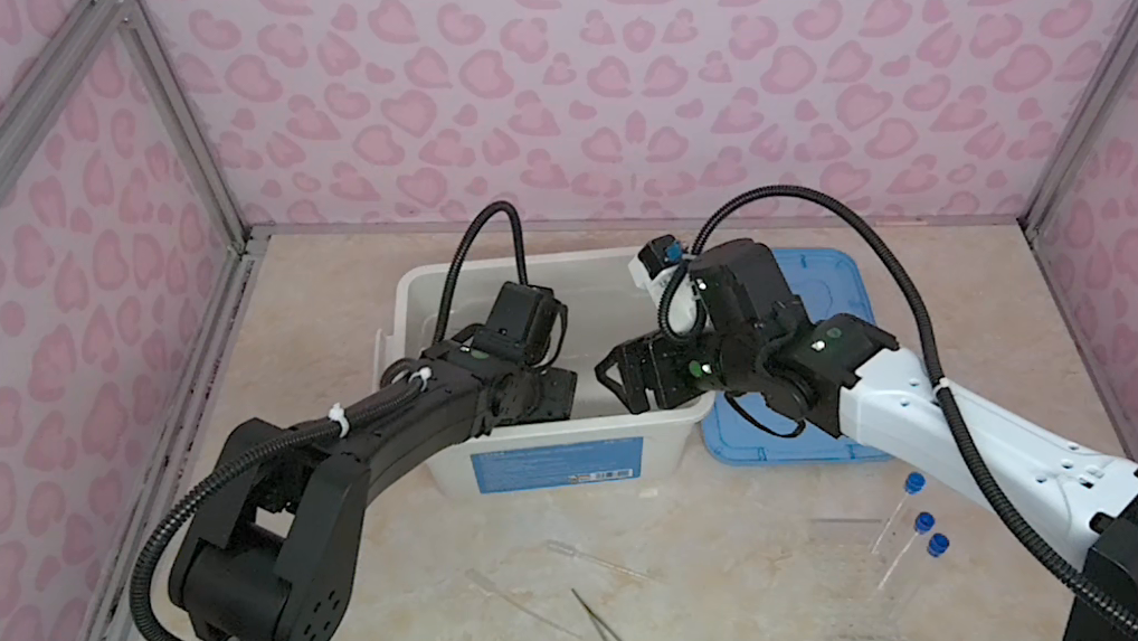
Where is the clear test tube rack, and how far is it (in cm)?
(882, 630), 85.8 cm
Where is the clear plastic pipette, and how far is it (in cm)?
(556, 545), 92.3 cm
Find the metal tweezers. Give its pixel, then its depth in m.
(598, 622), 0.868 m
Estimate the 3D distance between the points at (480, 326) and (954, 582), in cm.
57.9
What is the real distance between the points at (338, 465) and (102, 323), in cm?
61.9
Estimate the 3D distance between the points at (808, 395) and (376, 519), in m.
0.56
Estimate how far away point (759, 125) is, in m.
1.14
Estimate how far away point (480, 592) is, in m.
0.89
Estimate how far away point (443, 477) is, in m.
0.92
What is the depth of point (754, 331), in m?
0.64
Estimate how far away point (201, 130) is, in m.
1.12
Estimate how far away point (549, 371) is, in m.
0.88
